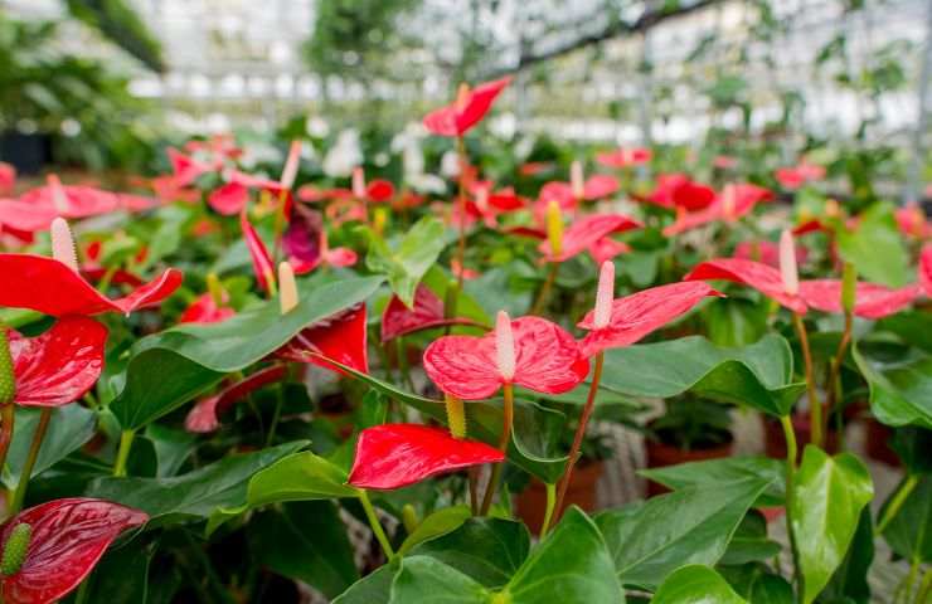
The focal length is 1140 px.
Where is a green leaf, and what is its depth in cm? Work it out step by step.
Pixel: (192, 486)
Endpoints: (88, 496), (305, 446)
Size in pixels = √((305 − 88)² + (496 − 446)²) = 223 px
Physical size ≈ 14.5 cm
Depth = focal length × physical size / size in pixels = 1140 × 14.5 / 223 = 74.1 cm
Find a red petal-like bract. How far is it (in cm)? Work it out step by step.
Pixel: (532, 361)
Endpoints: (425, 366), (583, 356)
Size in pixels = √((583 − 425)² + (366 − 356)²) = 158 px
Physical size ≈ 9.3 cm
Depth = focal length × physical size / size in pixels = 1140 × 9.3 / 158 = 67.1 cm
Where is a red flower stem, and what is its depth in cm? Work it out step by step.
Pixel: (579, 434)
Endpoints: (543, 534), (603, 352)
Size in pixels = √((603 − 543)² + (534 − 352)²) = 192 px
Physical size ≈ 11.4 cm
Depth = focal length × physical size / size in pixels = 1140 × 11.4 / 192 = 67.7 cm
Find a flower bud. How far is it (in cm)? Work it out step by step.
Pixel: (504, 346)
Endpoints: (501, 311), (508, 380)
Size in pixels = √((508 − 501)² + (380 − 311)²) = 69 px
Physical size ≈ 3.9 cm
Depth = focal length × physical size / size in pixels = 1140 × 3.9 / 69 = 64.4 cm
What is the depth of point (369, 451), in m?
0.634
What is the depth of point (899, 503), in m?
0.899
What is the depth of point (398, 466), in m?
0.623
